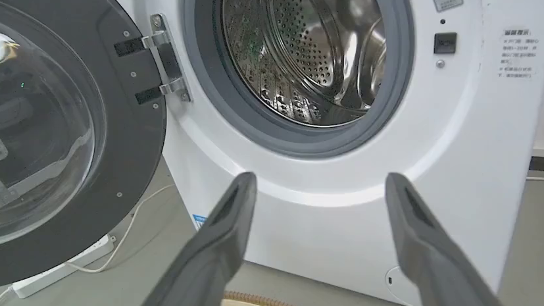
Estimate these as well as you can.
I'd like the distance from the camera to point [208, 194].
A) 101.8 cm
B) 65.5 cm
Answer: B
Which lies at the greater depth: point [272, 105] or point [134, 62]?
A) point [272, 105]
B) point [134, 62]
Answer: A
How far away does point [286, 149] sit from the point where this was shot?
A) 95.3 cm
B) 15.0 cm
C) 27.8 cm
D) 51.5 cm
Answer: D
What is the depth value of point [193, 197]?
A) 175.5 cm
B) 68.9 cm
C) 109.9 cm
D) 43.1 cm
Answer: B
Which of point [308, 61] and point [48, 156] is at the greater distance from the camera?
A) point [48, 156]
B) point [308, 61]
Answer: B
